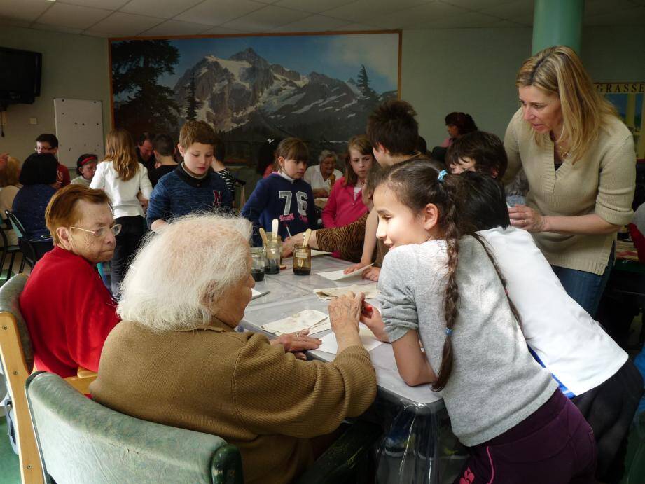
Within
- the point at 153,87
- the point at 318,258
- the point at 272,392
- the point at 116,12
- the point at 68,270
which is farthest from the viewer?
the point at 153,87

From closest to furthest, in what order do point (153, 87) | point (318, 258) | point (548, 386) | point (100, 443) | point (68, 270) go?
1. point (100, 443)
2. point (548, 386)
3. point (68, 270)
4. point (318, 258)
5. point (153, 87)

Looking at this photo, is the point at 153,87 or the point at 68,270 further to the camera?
the point at 153,87

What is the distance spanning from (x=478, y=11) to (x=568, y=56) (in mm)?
4911

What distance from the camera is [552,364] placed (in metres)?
1.37

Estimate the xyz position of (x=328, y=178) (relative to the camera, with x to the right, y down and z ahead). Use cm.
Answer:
(8, -87, 695)

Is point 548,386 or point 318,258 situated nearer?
point 548,386

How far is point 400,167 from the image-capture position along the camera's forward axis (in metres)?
1.33

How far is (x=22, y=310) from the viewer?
1.53 meters

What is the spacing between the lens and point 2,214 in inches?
209

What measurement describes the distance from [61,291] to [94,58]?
283 inches

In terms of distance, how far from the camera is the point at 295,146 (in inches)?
128

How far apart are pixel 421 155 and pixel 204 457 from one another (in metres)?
1.85

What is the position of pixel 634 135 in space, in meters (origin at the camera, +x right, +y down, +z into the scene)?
(4.13, -1.41, 6.68)

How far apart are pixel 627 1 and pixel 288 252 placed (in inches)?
209

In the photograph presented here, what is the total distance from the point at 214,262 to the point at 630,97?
7.35m

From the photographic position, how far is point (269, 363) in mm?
1009

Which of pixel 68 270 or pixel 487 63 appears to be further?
pixel 487 63

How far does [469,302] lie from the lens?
119 centimetres

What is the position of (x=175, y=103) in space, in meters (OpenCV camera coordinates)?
(-2.31, -2.18, 7.93)

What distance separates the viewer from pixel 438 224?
51.0 inches

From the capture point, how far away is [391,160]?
2416 millimetres

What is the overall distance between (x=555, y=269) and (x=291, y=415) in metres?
1.49
